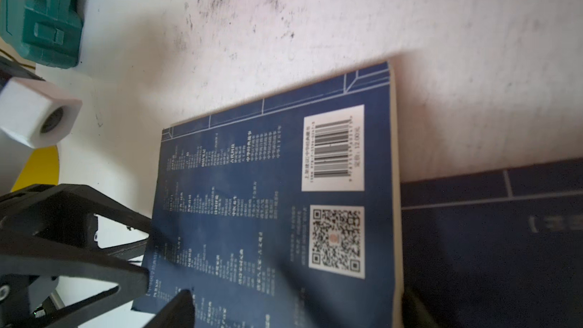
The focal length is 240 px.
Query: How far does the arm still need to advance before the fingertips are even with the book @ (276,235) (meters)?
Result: I'd say 0.031 meters.
